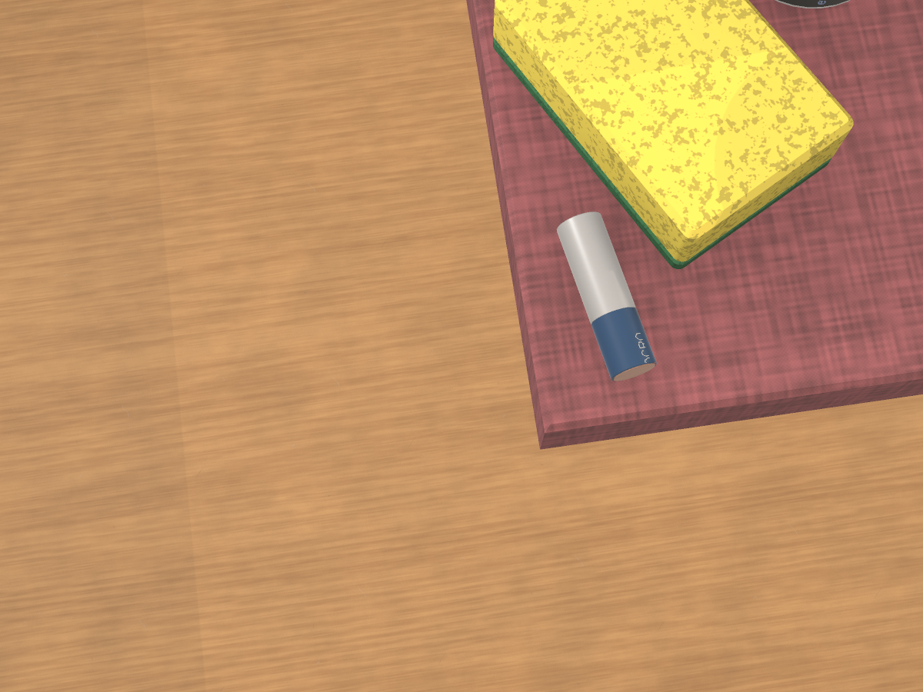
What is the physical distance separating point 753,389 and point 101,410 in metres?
0.97

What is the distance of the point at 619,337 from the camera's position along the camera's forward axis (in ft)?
1.28

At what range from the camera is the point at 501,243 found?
1.31 meters

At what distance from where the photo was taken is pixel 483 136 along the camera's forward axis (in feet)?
4.41

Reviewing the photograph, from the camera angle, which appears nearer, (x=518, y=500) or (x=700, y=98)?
(x=700, y=98)

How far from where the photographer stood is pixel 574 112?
1.315 feet

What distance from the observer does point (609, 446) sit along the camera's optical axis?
1.26 meters

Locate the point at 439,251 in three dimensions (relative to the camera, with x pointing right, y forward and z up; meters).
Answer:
(-0.022, 1.312, 0.093)

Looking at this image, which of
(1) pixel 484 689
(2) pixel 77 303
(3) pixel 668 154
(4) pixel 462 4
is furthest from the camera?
(4) pixel 462 4

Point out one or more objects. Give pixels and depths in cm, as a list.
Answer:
- battery [606, 296]: 39.4 cm

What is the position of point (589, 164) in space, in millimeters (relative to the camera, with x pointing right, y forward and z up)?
(40, 418, 57)

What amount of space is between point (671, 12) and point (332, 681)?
0.92 m

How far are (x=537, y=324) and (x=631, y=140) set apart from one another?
0.203ft

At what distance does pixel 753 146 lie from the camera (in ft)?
1.28

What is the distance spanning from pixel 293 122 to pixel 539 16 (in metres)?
0.98

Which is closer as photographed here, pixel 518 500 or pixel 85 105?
pixel 518 500

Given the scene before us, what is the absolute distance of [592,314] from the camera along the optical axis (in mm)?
396

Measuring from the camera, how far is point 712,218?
1.259ft
